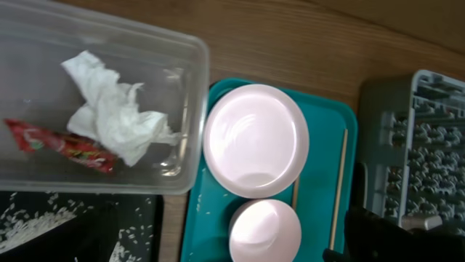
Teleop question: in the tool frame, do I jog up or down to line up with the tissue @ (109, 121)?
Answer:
In the gripper frame, the vertical direction toward the tissue @ (109, 121) is down.
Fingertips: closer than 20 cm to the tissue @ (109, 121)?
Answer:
No
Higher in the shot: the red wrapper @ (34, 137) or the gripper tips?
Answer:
In the shot, the red wrapper @ (34, 137) appears higher than the gripper tips.
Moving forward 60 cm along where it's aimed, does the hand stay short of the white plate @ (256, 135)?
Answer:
No
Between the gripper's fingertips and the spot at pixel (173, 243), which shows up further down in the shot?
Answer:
In the shot, the spot at pixel (173, 243) appears further down.
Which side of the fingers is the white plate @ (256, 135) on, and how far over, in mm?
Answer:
Lining my fingers up with the white plate @ (256, 135) takes a sideways move of 38 mm right.
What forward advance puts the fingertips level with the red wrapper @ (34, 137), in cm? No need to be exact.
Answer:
The fingertips would draw even with the red wrapper @ (34, 137) after a forward move of 19 cm.
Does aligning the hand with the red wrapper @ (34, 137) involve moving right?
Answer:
No
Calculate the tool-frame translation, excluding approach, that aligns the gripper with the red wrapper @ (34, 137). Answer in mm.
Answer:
The alignment correction needed for the red wrapper @ (34, 137) in the end effector's frame is 248 mm left and 63 mm down.
